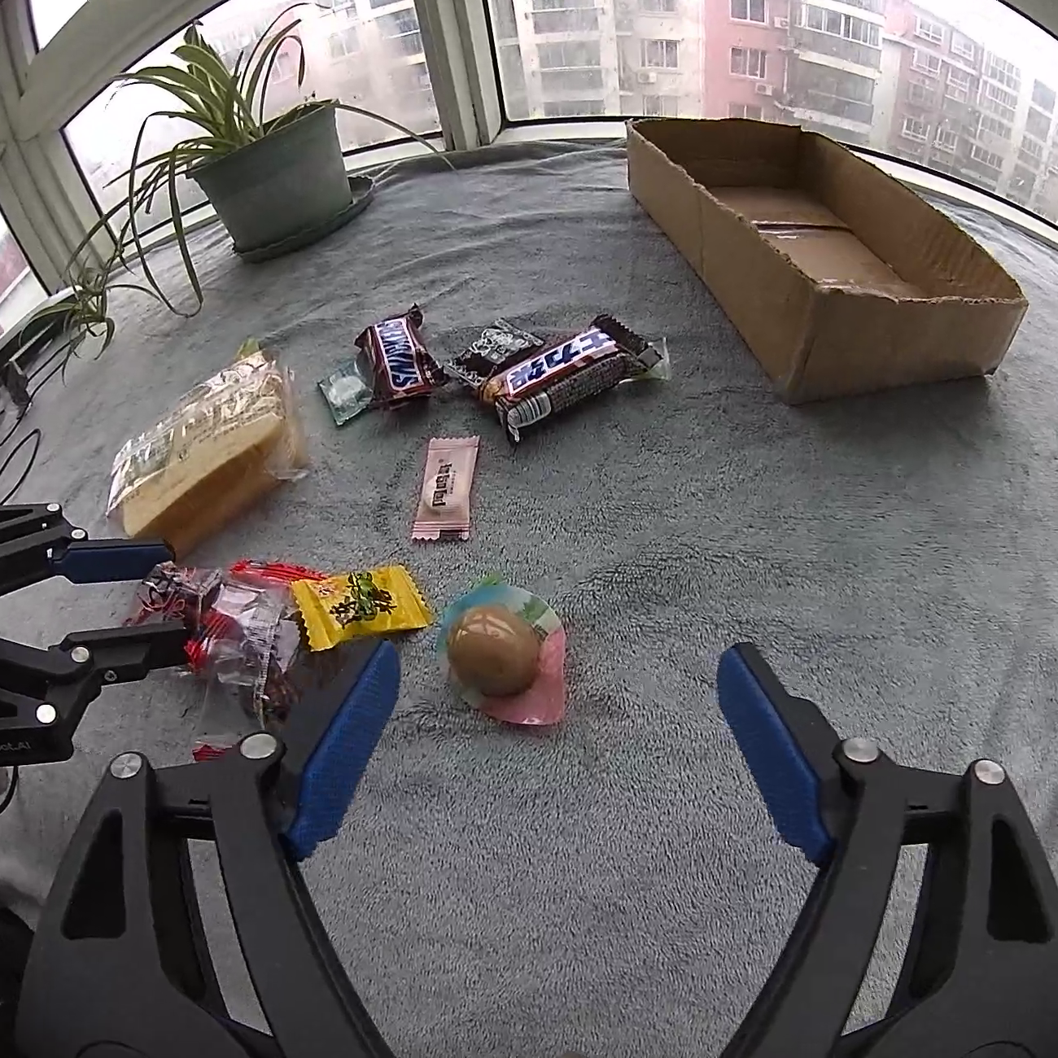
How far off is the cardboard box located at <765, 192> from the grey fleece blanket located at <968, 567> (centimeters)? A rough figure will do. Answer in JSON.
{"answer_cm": 33}
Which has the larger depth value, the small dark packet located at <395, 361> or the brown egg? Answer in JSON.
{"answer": "small dark packet"}
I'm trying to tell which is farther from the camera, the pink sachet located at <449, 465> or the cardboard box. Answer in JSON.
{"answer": "cardboard box"}
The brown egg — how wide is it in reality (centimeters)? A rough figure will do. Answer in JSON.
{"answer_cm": 3}
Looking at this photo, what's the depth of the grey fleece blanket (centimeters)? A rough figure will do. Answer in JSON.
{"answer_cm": 15}
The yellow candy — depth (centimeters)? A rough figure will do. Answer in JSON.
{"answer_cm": 16}
